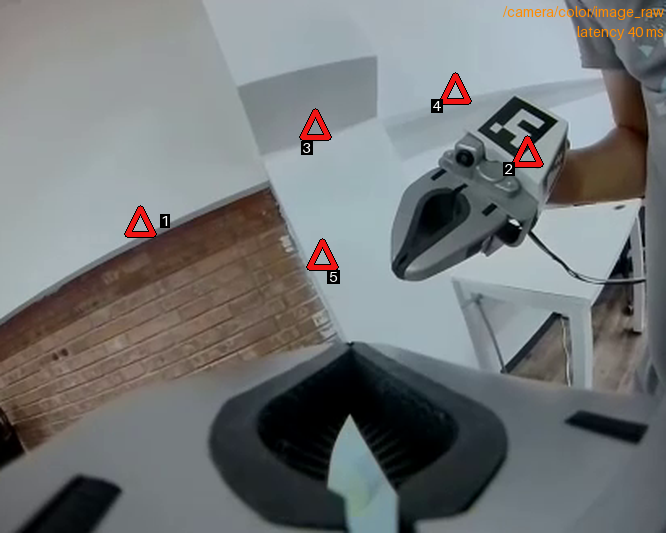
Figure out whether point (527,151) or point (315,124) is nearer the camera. Point (527,151)
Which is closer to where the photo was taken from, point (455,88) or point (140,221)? Point (140,221)
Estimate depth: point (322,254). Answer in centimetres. Approximately 71.2 cm
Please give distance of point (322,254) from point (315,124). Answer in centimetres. Approximately 38.6 cm
